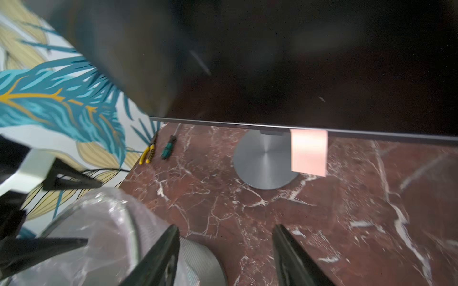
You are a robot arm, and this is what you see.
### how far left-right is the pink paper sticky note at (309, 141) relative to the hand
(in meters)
0.134 m to the right

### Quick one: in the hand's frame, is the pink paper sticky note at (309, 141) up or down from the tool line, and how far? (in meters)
0.029 m down

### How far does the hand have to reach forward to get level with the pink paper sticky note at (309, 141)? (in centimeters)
17.0 cm

